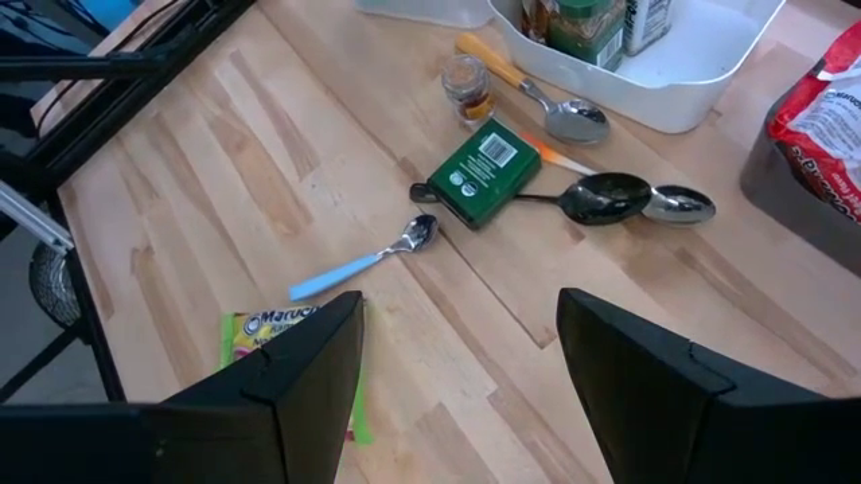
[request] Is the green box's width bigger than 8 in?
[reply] no
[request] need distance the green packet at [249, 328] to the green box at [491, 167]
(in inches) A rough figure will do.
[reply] 10
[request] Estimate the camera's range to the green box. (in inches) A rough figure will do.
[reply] 14
